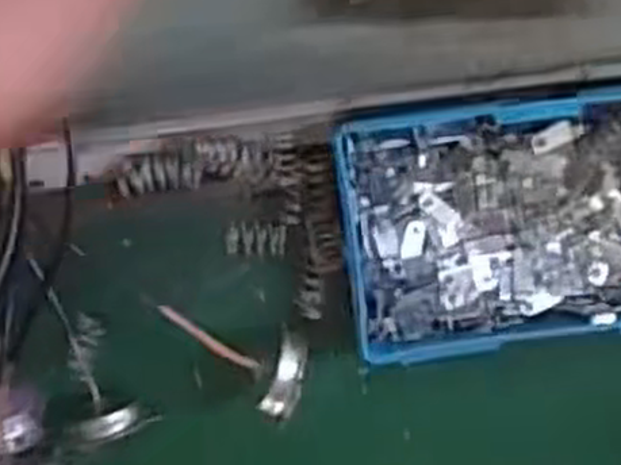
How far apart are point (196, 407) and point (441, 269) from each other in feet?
0.291

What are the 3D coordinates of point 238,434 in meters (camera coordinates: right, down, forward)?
(-0.022, 0.063, 0.342)

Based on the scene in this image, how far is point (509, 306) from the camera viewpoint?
318 mm

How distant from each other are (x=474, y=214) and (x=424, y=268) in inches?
0.87

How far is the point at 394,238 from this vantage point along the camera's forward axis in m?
0.319

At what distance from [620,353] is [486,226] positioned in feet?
0.222

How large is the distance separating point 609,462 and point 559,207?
0.305 feet

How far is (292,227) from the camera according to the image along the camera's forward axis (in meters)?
0.326

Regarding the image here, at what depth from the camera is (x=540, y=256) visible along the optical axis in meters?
0.317

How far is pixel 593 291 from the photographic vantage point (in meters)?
0.317

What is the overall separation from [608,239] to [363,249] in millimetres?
73

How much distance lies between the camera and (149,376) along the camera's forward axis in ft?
1.105

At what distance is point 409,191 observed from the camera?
0.317 m

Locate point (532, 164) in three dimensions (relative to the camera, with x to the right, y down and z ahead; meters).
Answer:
(0.066, -0.020, 0.313)

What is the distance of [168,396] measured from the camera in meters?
0.337

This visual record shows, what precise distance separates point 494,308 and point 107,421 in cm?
11.9

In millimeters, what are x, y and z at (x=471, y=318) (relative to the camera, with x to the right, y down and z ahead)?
(48, 25, 320)

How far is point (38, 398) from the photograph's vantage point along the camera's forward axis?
12.67 inches
